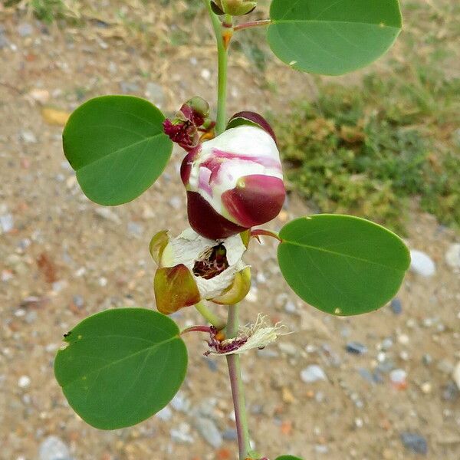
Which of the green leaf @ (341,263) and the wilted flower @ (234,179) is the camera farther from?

The green leaf.

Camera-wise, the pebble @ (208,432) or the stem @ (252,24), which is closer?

The stem.

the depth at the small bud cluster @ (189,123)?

31.9 cm.

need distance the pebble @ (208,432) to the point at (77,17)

42.9 cm.

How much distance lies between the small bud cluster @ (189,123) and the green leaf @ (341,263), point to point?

7.4 cm.

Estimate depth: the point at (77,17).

96.2 cm.

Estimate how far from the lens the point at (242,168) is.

29.8 cm.

